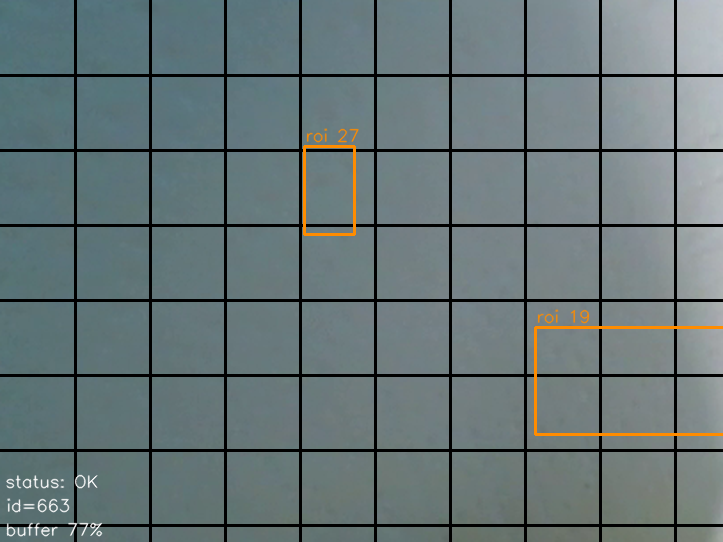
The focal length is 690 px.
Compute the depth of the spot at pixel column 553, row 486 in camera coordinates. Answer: about 6.5 cm
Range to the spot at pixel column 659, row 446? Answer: about 6.4 cm
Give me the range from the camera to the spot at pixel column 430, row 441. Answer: about 6.4 cm
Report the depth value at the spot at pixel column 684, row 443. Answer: about 6.5 cm
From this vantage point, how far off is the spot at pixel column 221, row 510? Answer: about 6.2 cm
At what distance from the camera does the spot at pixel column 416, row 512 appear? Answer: about 6.4 cm
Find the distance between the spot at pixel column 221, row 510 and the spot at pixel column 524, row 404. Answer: about 3.0 cm
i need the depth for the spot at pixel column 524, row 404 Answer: about 6.4 cm
